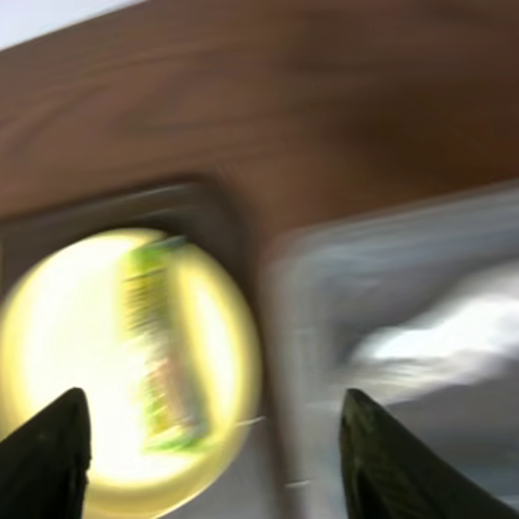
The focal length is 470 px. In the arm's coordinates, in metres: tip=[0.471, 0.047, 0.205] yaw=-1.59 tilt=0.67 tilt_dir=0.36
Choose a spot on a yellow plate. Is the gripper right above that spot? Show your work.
Yellow plate: pixel (55, 336)
Going straight down, the gripper lands at: (302, 372)
Error right in the image ≈ -0.175 m
Error up in the image ≈ 0.022 m
Image right, in the arm's axes = (cos(yaw), sin(yaw)) = (cos(-1.59), sin(-1.59)) = (-0.019, -1.000)
Image up, in the arm's axes = (-sin(yaw), cos(yaw)) = (1.000, -0.019)
Move = error right × image right + error up × image up = -0.175 × (-0.019, -1.000) + 0.022 × (1.000, -0.019) = (0.025, 0.175) m
New position = tip + move = (0.471, 0.047) + (0.025, 0.175) = (0.496, 0.222) m
Distance to move = √(0.025² + 0.175²) = 0.177 m
Lined up (within 0.02 m)? 0.177 ≥ 0.02, so no
